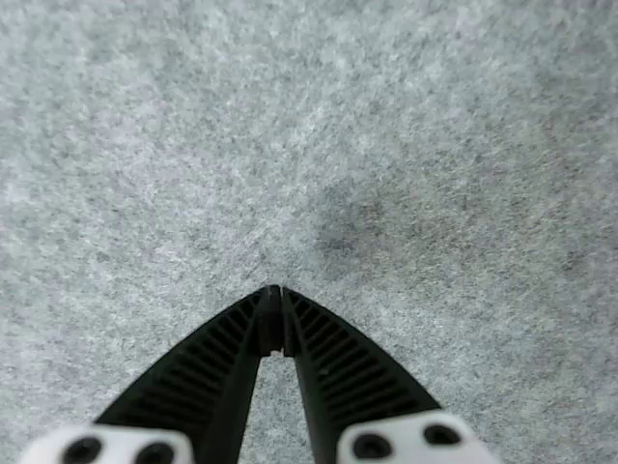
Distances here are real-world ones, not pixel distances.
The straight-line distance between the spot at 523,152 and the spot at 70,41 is 12.8 cm.
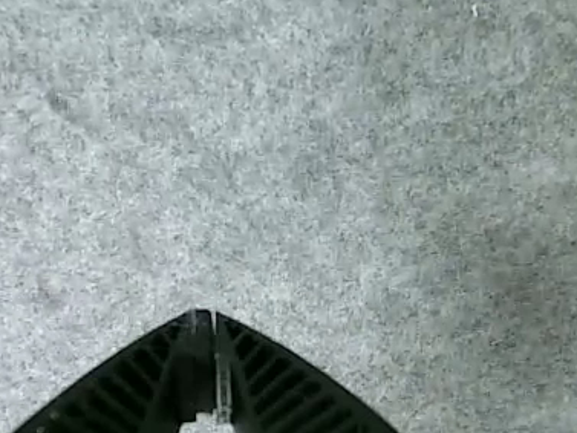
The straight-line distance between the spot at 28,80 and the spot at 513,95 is 14.9 cm.
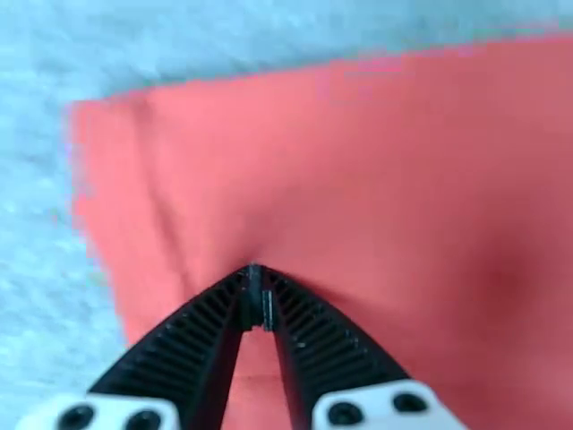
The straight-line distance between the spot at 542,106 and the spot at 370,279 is 7.1 cm.
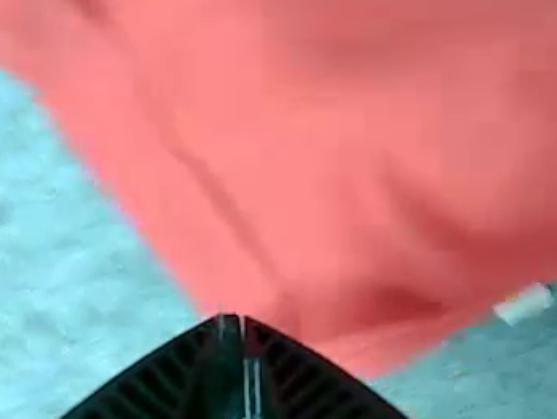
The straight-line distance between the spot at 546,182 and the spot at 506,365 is 5.8 cm.
